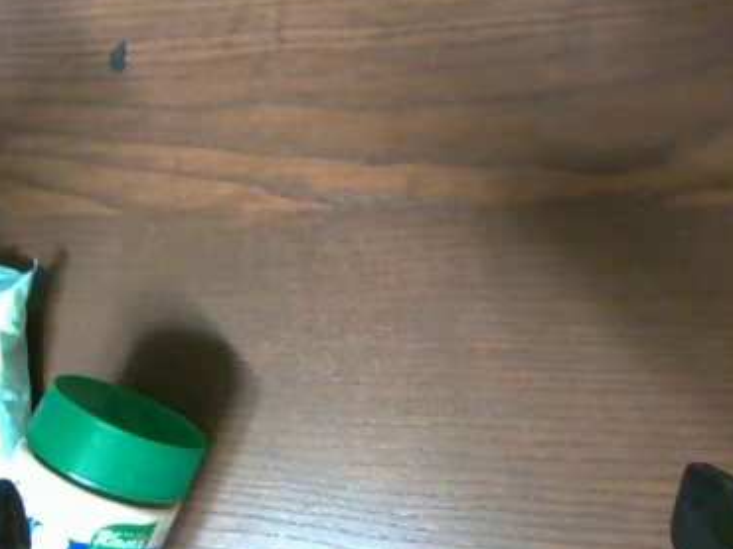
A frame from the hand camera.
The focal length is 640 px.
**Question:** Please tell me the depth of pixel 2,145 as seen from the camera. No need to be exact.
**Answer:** Pixel 2,145 lies at roughly 326mm from the camera.

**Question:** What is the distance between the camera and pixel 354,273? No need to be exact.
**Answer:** The photo places pixel 354,273 at a depth of 282mm.

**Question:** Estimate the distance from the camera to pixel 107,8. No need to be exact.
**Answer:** As far as I can tell, pixel 107,8 is 331mm from the camera.

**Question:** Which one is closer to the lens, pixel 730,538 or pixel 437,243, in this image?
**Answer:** Between pixel 730,538 and pixel 437,243, the one more in the foreground is pixel 730,538.

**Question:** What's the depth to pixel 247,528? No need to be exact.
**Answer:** Along the camera's viewing axis, pixel 247,528 is 268mm out.

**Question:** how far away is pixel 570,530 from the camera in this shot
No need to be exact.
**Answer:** Measured from the camera, pixel 570,530 is 248mm away.

